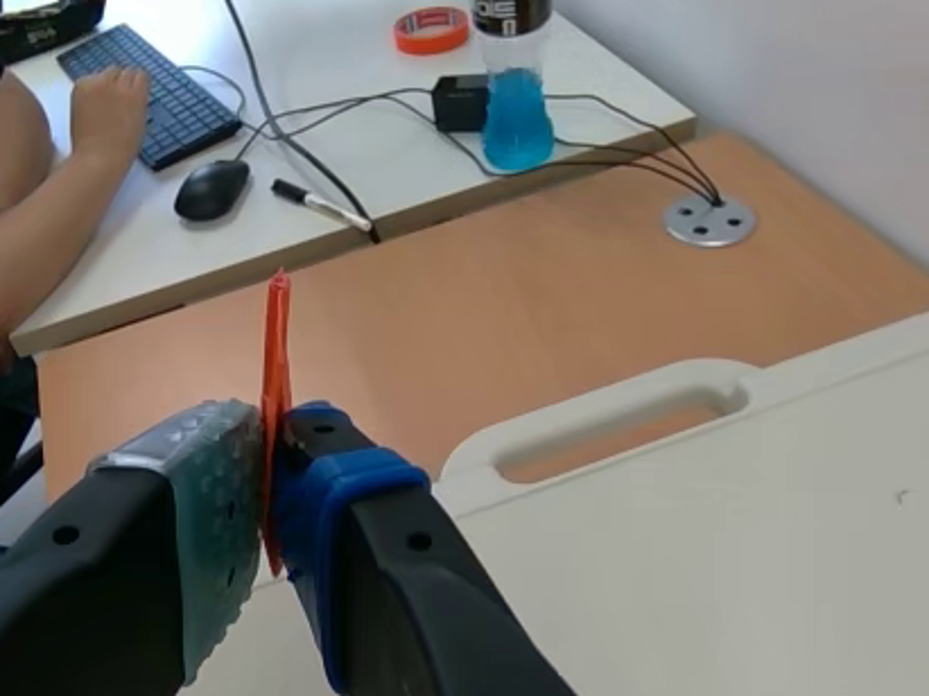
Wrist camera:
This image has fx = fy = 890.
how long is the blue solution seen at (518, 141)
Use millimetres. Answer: Approximately 90 mm.
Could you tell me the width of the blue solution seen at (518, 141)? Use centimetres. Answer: Just about 6.0 cm.
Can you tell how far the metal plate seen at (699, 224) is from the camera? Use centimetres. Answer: The depth is 76.2 cm.
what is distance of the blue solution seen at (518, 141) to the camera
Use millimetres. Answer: That's 849 mm.
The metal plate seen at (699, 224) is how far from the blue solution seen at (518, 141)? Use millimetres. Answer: My estimate is 193 mm.
